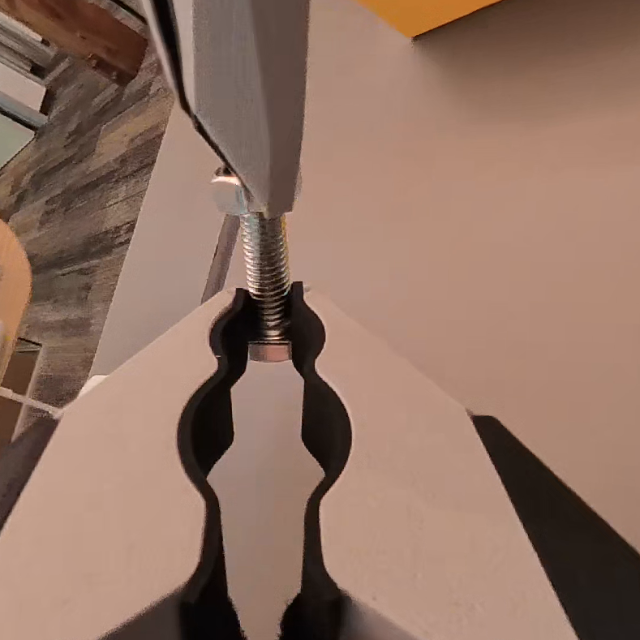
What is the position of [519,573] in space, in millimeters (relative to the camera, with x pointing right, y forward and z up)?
(22, 73, -28)

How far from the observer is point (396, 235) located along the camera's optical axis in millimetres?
352

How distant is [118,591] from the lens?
0.223 ft

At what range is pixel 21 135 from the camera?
4.072m

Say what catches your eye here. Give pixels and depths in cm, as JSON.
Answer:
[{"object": "nut", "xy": [228, 195], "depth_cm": 12.9}, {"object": "silver bolt", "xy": [263, 256], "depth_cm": 13.5}]

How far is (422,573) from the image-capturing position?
0.072m

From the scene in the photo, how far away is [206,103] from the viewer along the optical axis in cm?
10.7

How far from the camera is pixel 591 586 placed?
7.2 centimetres

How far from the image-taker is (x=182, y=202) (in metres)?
0.553

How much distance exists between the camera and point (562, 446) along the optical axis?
0.813 ft
